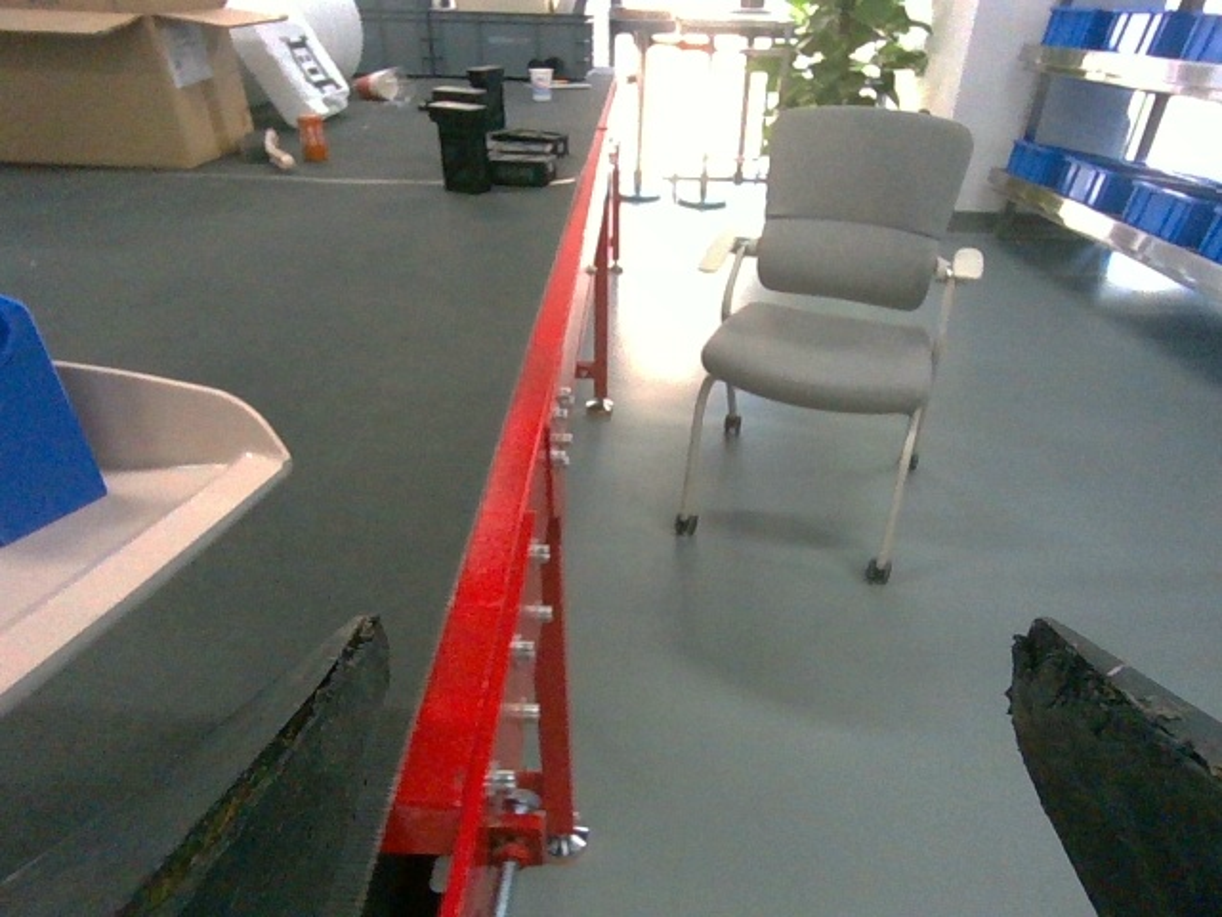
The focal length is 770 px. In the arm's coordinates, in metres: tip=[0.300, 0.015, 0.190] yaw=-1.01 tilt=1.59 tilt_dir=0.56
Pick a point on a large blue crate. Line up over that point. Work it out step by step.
Large blue crate: pixel (48, 469)
Spot straight below the gripper: below the picture
Offset right in the picture ≈ -0.231 m
Offset up in the picture ≈ 0.175 m
Picture right, in the arm's axes = (cos(yaw), sin(yaw)) = (cos(-1.01), sin(-1.01)) = (0.532, -0.847)
Picture up, in the arm's axes = (-sin(yaw), cos(yaw)) = (0.847, 0.532)
Move = offset right * picture right + offset up * picture up = -0.231 * (0.532, -0.847) + 0.175 * (0.847, 0.532) = (0.025, 0.289) m
New position = tip + move = (0.300, 0.015) + (0.025, 0.289) = (0.325, 0.304) m
Distance to move = sqrt(0.025^2 + 0.289^2) = 0.290 m
Lined up to begin with (within 0.02 m)? 0.290 >= 0.02, so no
